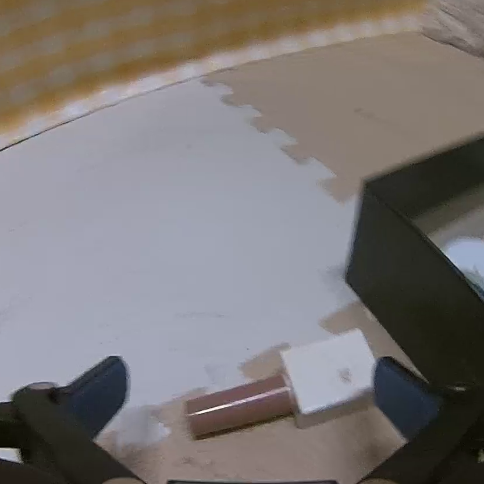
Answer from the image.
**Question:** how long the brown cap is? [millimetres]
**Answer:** 44

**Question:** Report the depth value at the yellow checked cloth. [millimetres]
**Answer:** 248

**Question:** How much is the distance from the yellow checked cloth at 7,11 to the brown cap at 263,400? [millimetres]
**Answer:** 316

